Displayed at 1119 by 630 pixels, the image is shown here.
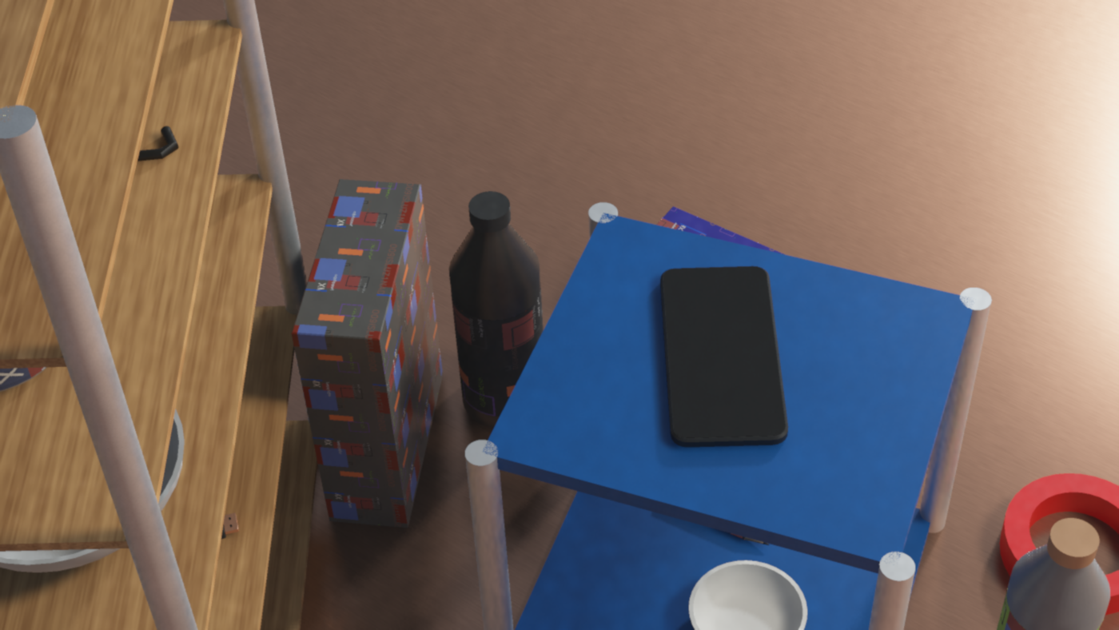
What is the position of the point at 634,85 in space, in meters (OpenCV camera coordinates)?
(0.071, -0.218, 1.716)

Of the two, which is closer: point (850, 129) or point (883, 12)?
point (850, 129)

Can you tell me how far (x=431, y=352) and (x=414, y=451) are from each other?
0.278ft

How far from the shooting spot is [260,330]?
132.3cm

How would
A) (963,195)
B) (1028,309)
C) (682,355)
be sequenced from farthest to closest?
(963,195), (1028,309), (682,355)

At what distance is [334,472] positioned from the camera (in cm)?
132.6

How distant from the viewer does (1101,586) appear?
1.152 m

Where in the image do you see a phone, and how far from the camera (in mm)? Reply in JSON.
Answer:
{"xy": [722, 357], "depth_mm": 1140}

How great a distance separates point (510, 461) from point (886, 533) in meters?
0.228

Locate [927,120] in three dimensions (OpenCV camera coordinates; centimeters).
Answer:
(34.0, -18.0, 166.9)

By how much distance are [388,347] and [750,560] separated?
0.312 metres

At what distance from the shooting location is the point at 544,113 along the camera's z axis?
1.692 metres

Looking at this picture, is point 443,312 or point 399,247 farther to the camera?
point 443,312

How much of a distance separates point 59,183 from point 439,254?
73.0 cm

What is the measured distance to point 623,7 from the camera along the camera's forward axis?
1799 mm

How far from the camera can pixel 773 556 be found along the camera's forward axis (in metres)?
1.324

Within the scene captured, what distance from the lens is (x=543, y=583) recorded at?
1.314 metres

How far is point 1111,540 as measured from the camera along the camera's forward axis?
1.339 meters
